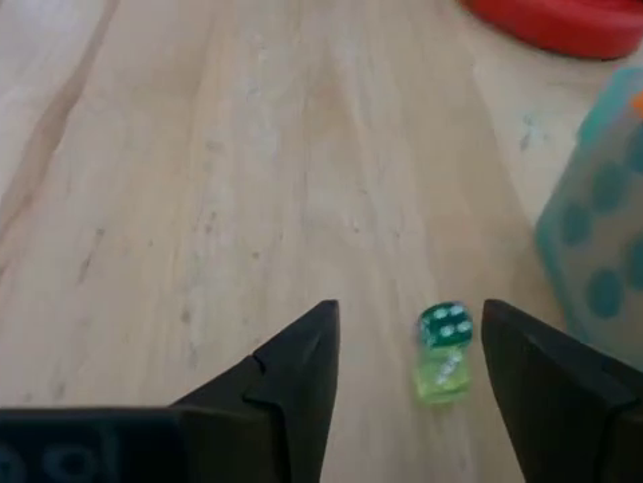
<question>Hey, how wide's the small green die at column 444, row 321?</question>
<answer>0.7 inches.</answer>
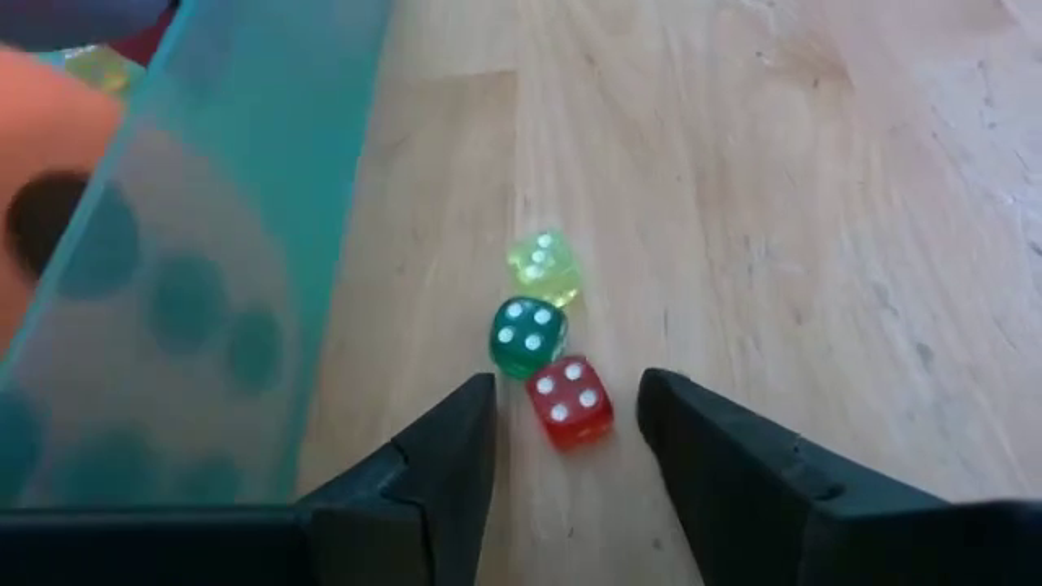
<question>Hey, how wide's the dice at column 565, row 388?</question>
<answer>0.5 inches.</answer>
